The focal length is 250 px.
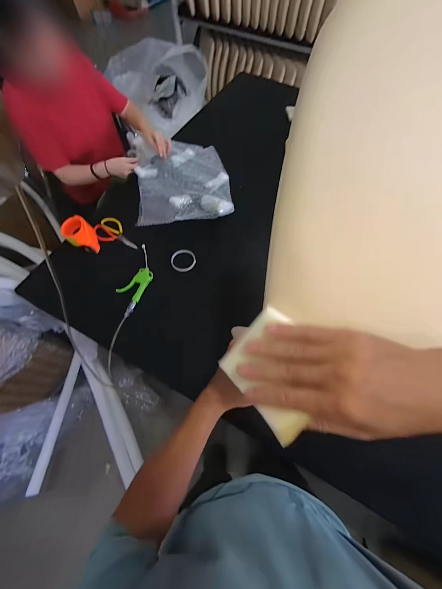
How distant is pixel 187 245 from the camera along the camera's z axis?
86.0 centimetres

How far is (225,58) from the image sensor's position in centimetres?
193.4

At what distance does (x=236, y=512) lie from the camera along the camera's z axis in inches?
15.12

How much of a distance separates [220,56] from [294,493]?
8.905 feet

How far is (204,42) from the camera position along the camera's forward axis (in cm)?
198.3

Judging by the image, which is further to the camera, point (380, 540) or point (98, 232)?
point (380, 540)

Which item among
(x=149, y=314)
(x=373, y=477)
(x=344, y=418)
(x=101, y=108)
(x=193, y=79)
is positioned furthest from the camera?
(x=193, y=79)

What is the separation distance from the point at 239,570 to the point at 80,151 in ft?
4.40

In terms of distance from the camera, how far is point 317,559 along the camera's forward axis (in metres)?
0.28

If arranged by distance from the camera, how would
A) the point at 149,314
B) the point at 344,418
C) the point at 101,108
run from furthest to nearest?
the point at 101,108 > the point at 149,314 > the point at 344,418

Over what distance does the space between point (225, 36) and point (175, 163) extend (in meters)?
1.70

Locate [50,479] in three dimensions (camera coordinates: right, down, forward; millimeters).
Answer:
(-797, 865, 1146)

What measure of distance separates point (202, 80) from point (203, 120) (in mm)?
434

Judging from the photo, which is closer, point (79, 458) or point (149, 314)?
point (149, 314)

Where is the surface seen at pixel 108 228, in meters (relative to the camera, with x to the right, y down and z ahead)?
(-0.419, -0.244, 0.911)

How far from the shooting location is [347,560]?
28.9cm

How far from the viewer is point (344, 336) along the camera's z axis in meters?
0.23

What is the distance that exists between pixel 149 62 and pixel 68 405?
6.502ft

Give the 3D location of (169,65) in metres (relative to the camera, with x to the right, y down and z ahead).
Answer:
(-0.316, -1.419, 1.520)

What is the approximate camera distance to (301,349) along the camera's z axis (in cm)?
23.6

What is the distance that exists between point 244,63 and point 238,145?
565mm

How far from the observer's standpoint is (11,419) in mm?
868

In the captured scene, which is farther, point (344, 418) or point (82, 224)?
point (82, 224)
